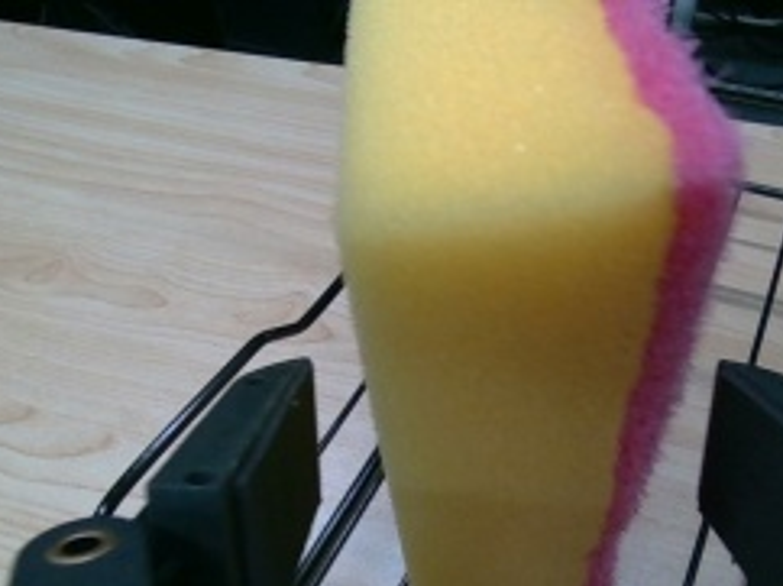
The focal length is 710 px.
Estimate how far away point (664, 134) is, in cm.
5.3
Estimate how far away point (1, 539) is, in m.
0.199
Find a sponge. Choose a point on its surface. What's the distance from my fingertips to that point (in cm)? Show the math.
Where the fingertips would meet: at (510, 429), depth ~ 11.2 cm
Sponge: at (506, 341), depth ~ 6.0 cm
Ahead = object depth - fingertip depth = 6.0 - 11.2 = -5.2 cm
Right of the fingertips ~ -0.4 cm
Down from the fingertips ~ -1.1 cm
Distance = sqrt(ahead**2 + right**2 + down**2) = sqrt((-5.2)**2 + (-0.4)**2 + (-1.1)**2) = 5.3 cm
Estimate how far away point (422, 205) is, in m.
0.053
